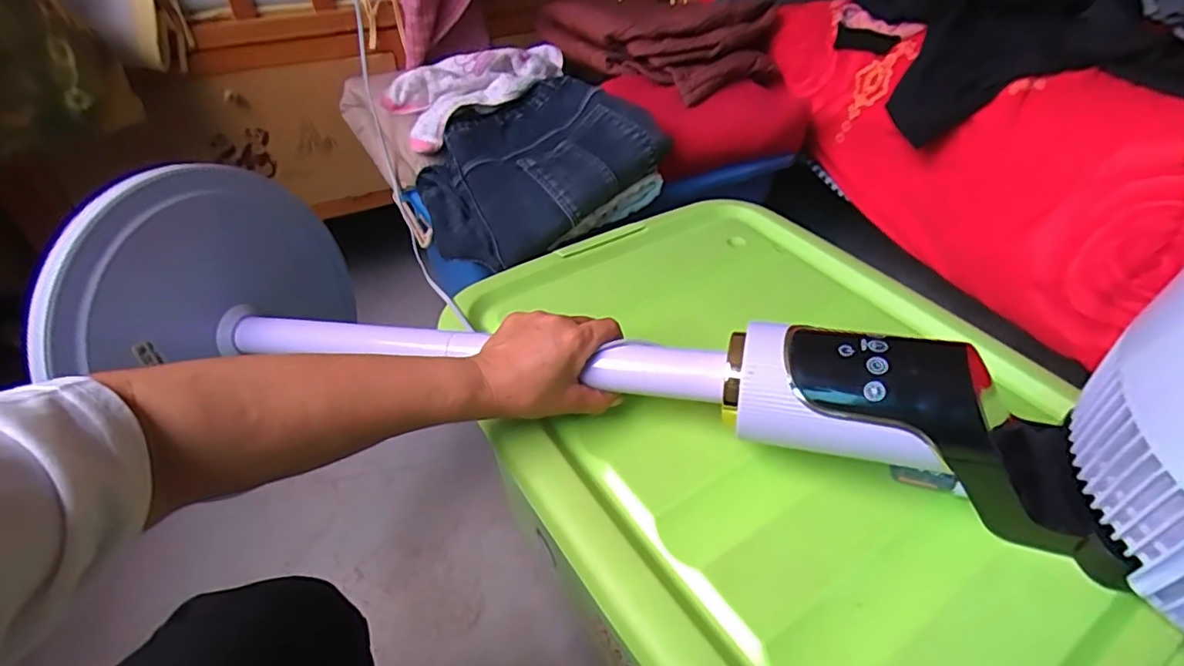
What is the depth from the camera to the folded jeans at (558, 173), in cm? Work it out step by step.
Edge pixels: (437, 251), (642, 109)
Physical size parallel to the image plane: about 32.0 cm
Size in pixels = sqrt((642 - 437)^2 + (251 - 109)^2) = 249 px
Focal length: about 580 px
Depth = focal length * physical size / size in pixels = 580 * 32.0 / 249 = 74.5 cm
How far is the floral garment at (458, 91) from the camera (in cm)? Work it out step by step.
Edge pixels: (409, 146), (561, 53)
Physical size parallel to the image plane: about 25.5 cm
Size in pixels = sqrt((561 - 409)^2 + (146 - 53)^2) = 178 px
Depth = focal length * physical size / size in pixels = 580 * 25.5 / 178 = 83.1 cm
